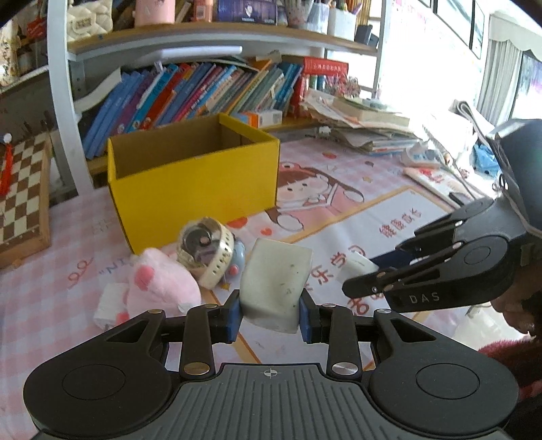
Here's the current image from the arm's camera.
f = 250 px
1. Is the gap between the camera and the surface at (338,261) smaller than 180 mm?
nope
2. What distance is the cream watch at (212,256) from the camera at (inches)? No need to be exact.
around 10 in
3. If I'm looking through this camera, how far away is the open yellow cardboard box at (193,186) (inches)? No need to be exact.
around 12 in
